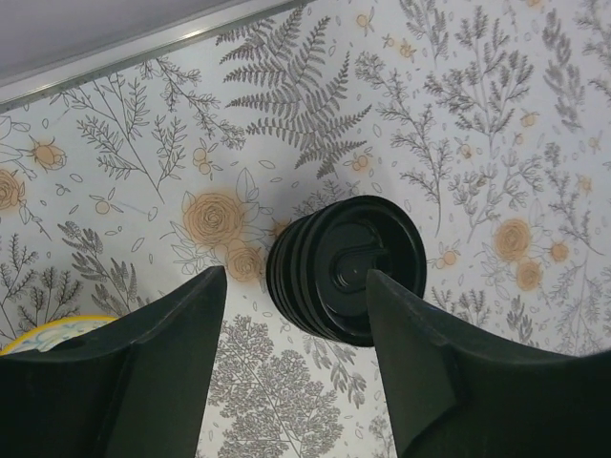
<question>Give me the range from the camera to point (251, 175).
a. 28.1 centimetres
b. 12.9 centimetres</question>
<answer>a</answer>
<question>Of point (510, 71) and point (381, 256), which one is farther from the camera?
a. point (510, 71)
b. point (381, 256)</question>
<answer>a</answer>
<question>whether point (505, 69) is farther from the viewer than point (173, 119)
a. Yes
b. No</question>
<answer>a</answer>
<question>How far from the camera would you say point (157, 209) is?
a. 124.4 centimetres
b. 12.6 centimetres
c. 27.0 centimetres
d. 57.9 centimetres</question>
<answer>c</answer>
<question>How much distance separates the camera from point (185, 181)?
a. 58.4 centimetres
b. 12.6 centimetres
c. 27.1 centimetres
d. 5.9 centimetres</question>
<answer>c</answer>
